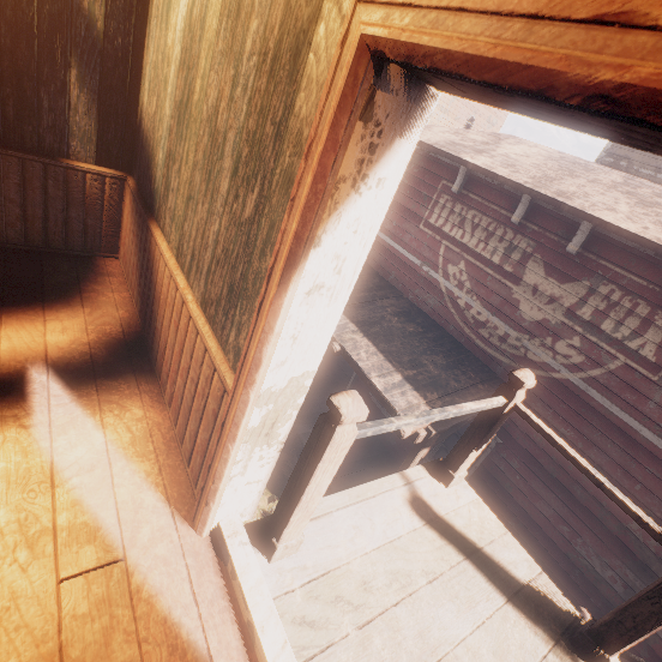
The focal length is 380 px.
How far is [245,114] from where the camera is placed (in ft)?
5.62

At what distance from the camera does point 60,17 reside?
2.89m

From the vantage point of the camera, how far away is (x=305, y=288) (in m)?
1.36

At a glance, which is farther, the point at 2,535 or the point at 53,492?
the point at 53,492

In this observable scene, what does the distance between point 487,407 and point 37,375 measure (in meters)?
2.94

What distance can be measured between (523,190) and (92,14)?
5.91m

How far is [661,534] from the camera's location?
206 cm

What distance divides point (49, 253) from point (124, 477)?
2.62m

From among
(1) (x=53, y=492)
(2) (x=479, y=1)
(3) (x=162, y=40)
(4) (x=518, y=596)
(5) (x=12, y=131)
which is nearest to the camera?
(2) (x=479, y=1)

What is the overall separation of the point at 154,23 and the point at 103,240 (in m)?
1.91

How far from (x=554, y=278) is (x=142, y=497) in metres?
6.32

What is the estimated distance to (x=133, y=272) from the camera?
344 centimetres

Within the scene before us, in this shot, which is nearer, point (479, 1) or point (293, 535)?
point (479, 1)

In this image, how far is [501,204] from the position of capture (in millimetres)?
6767

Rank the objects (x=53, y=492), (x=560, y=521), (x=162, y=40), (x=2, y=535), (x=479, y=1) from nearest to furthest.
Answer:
1. (x=479, y=1)
2. (x=2, y=535)
3. (x=53, y=492)
4. (x=162, y=40)
5. (x=560, y=521)

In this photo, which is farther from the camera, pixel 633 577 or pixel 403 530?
pixel 633 577

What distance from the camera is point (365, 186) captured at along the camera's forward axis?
1227mm

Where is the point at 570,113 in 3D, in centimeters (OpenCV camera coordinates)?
(46, -41, 73)

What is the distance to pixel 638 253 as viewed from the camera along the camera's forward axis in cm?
518

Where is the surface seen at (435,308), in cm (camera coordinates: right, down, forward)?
(219, -45, 789)

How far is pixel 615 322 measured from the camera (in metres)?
5.39

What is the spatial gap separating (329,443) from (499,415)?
5.37 feet

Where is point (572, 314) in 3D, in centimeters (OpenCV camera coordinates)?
(376, -24, 585)
